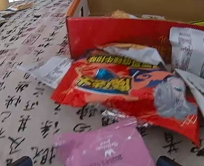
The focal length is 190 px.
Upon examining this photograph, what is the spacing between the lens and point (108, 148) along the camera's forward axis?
0.444 feet

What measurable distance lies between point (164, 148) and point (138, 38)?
0.14 meters

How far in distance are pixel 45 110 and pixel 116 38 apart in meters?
0.12

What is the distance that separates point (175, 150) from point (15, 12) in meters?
0.57

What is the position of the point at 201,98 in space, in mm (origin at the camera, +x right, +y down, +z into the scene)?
(97, 12, 173)

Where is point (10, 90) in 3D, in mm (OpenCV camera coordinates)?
(-117, 7, 230)

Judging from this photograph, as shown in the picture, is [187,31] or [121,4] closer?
[187,31]

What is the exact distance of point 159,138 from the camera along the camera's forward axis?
171mm

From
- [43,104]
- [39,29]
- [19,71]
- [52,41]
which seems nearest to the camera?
[43,104]

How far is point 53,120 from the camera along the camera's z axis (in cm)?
18.9

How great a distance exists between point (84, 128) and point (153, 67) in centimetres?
9.8

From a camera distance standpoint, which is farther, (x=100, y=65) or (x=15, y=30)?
(x=15, y=30)

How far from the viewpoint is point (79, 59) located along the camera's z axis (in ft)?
0.76

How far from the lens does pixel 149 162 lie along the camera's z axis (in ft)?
0.40

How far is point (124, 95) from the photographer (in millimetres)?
176

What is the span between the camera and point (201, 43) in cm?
21.7

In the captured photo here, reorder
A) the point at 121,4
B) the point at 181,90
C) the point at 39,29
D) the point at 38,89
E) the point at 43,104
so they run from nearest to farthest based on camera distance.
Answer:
the point at 181,90 → the point at 43,104 → the point at 38,89 → the point at 39,29 → the point at 121,4

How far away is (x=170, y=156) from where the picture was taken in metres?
0.15

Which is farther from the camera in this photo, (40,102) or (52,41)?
(52,41)

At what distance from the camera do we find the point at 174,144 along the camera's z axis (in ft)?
0.54

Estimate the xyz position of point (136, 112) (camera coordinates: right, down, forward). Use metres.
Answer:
(0.032, 0.027, 0.177)

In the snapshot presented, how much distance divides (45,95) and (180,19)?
384 millimetres

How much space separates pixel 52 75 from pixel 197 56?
17.5 centimetres
